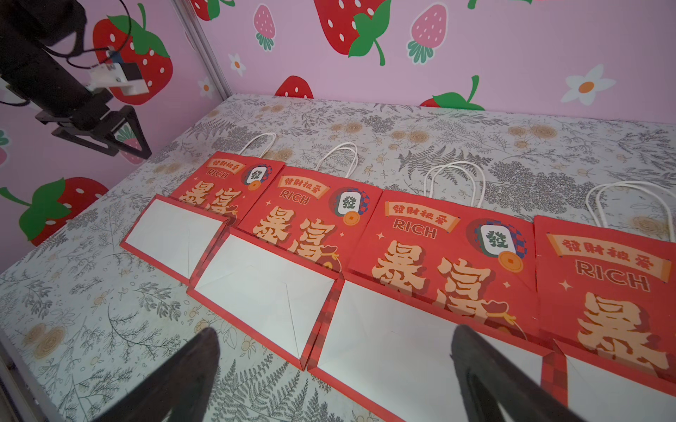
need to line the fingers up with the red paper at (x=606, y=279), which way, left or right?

right

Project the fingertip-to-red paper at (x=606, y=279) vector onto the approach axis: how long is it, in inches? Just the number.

5.5

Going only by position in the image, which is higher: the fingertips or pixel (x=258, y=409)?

the fingertips

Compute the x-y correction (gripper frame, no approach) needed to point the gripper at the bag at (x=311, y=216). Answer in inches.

left: 1.6 and down: 4.0

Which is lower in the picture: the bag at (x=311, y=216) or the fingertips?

the fingertips

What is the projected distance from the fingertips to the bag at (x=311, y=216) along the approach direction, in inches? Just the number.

11.2

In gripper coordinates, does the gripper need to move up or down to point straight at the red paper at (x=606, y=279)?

down

